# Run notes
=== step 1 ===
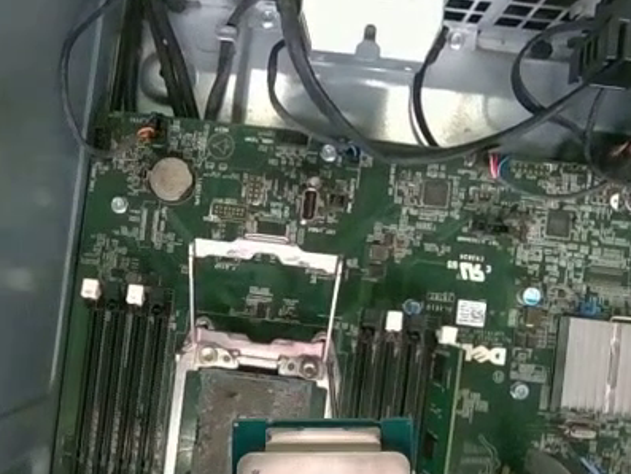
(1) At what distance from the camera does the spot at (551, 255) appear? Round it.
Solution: 30 cm.
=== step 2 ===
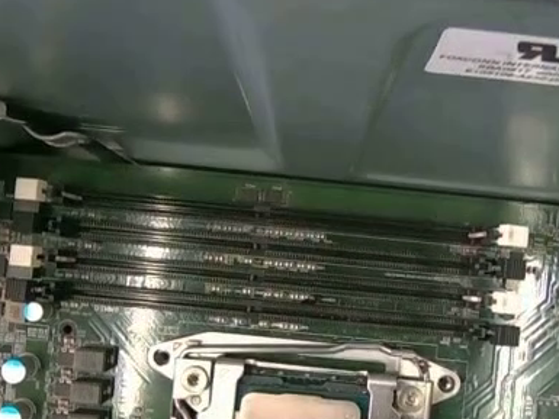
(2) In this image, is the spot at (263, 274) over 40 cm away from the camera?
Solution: No.
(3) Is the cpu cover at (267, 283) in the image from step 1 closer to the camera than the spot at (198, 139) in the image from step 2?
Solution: No.
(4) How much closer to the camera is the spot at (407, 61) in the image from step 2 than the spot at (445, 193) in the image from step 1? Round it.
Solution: 21 cm.
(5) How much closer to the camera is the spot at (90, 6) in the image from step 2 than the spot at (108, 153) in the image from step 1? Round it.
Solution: 19 cm.
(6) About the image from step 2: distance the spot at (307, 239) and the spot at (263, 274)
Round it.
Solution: 2 cm.
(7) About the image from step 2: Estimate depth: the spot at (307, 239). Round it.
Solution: 19 cm.
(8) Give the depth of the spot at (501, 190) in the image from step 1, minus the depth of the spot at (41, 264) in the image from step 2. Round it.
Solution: 12 cm.
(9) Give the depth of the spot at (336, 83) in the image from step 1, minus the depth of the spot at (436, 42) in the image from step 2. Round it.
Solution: 23 cm.
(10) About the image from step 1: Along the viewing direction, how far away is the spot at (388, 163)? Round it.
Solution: 28 cm.
